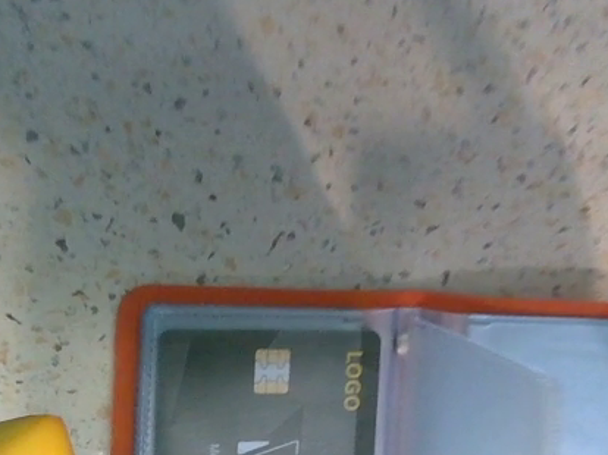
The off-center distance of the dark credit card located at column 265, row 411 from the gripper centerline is 22 mm to the left.
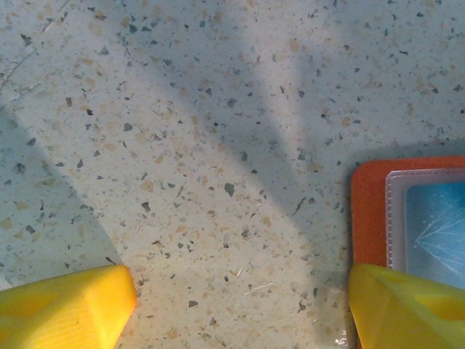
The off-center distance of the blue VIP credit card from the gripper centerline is 64 mm to the right.
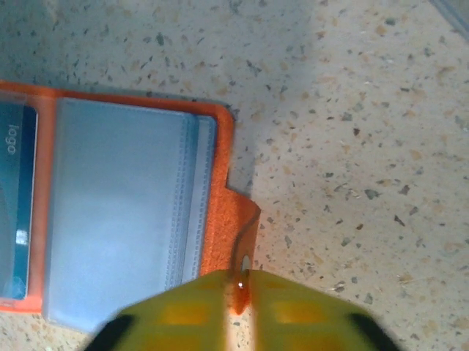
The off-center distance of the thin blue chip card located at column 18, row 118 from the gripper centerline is 91 mm to the left.
